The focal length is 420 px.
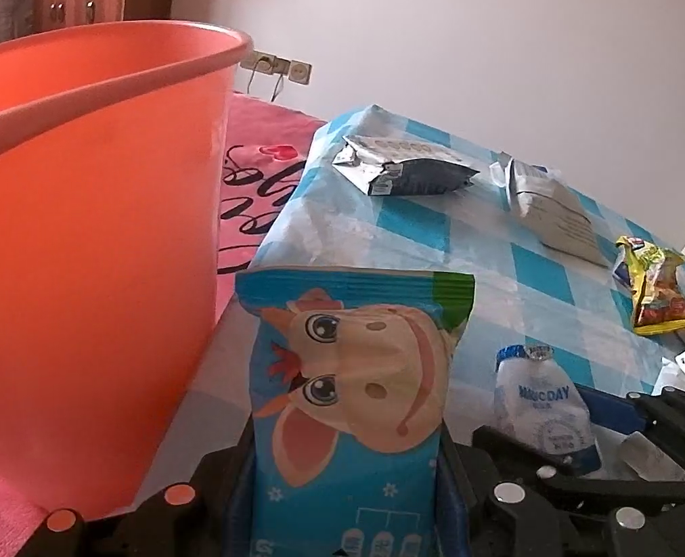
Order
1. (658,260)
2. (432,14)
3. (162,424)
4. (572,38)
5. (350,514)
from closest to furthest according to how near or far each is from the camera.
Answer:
(350,514) < (162,424) < (658,260) < (572,38) < (432,14)

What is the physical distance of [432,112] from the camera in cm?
145.2

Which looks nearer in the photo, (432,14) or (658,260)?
(658,260)

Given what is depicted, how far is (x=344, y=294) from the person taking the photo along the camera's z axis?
113 mm

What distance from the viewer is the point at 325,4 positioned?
1345 millimetres

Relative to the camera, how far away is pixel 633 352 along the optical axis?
0.877 ft

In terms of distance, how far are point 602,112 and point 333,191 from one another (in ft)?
4.58

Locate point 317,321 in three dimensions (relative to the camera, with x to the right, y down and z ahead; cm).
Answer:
(-0.6, 1.1, 10.4)

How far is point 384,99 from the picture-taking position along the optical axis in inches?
58.74

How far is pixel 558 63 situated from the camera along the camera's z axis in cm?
116.4

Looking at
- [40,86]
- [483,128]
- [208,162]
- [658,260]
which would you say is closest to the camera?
[208,162]

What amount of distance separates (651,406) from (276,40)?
5.748 ft

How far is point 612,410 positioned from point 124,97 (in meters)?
0.24

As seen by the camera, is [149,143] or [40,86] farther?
[40,86]

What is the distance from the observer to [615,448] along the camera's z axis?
191mm

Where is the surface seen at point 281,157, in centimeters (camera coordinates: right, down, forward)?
(-8.6, -17.3, 57.2)

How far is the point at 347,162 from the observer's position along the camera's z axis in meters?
0.33

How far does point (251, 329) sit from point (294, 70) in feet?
5.33

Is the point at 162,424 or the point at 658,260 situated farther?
the point at 658,260

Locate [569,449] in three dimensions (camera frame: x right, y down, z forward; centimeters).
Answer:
(10.7, 7.8, 16.2)

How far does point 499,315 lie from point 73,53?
311 mm

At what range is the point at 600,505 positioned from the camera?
0.356 feet

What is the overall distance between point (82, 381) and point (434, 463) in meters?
0.11
